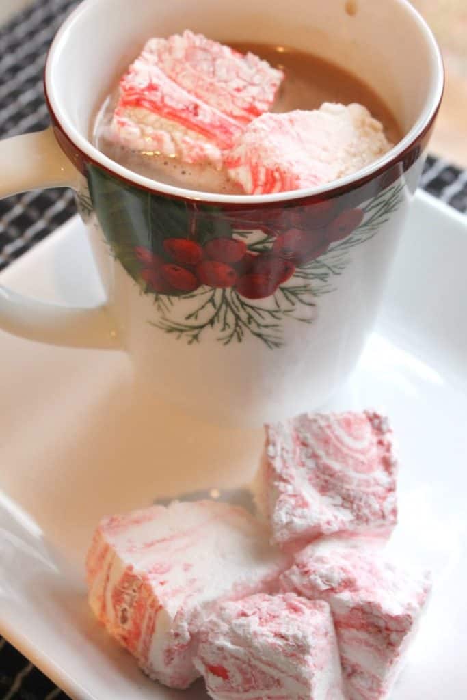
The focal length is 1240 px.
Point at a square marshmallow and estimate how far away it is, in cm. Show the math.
Pixel: (174, 578)
Opposite edges: (108, 629), (254, 518)
Span in pixels = √((254 - 108)² + (629 - 518)²) = 183 px
True span ≈ 4.1 cm
Distance from the camera = focal length × true span / span in pixels = 1240 × 4.1 / 183 = 27.8 cm
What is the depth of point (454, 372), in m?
0.33
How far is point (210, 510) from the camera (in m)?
0.29
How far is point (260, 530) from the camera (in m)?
0.29
